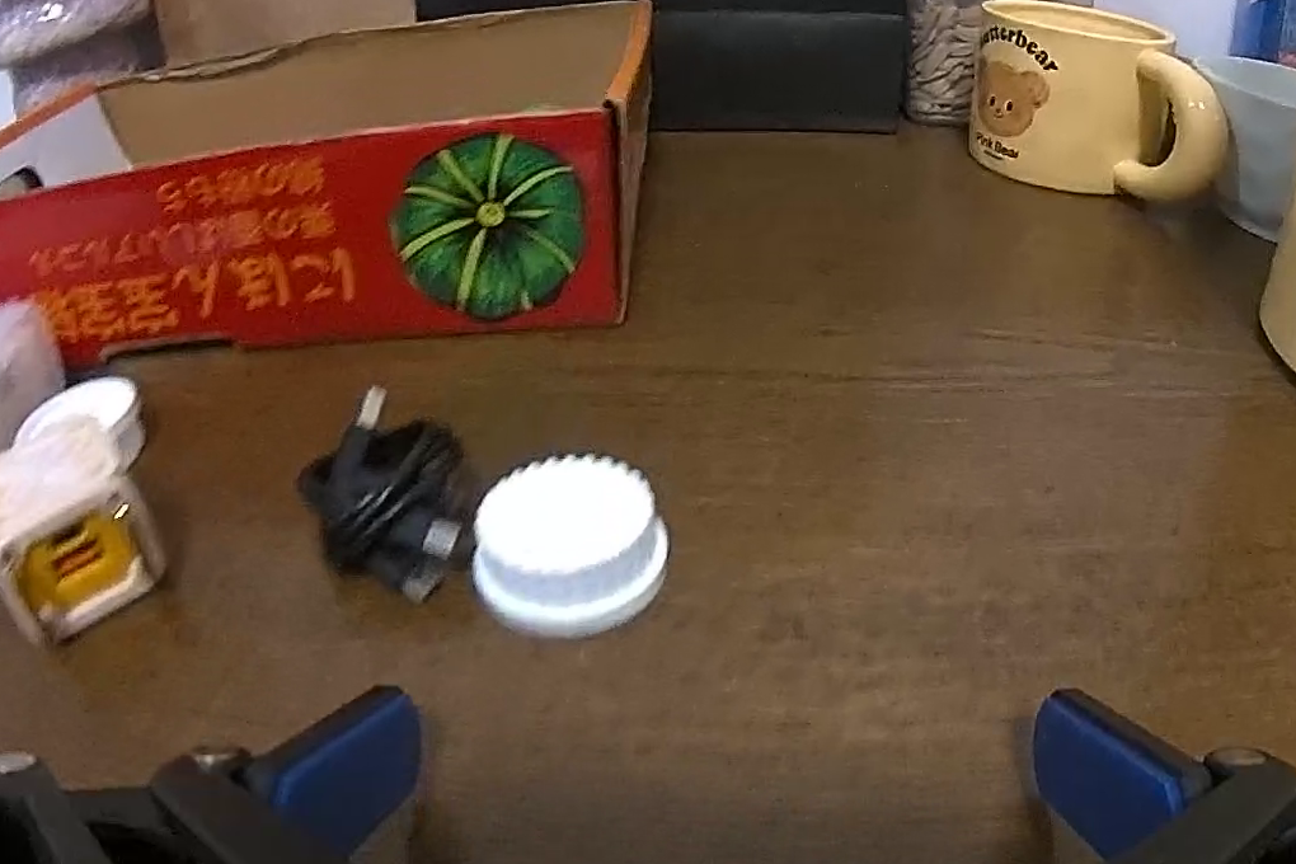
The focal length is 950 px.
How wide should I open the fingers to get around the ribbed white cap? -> About 4 cm
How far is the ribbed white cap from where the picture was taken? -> About 18 cm
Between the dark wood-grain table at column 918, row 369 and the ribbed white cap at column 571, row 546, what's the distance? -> About 13 cm
